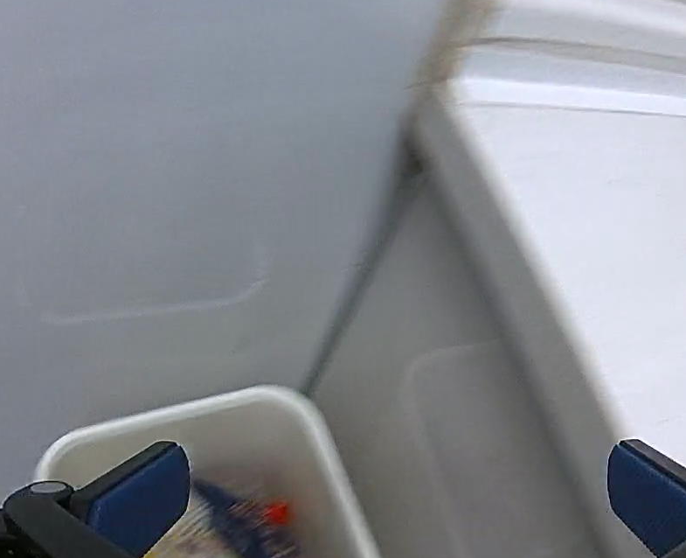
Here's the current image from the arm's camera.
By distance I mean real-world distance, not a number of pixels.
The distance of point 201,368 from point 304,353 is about 84mm.
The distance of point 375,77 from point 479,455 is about 195mm.
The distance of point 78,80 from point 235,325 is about 222mm.
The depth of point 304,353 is 486mm.
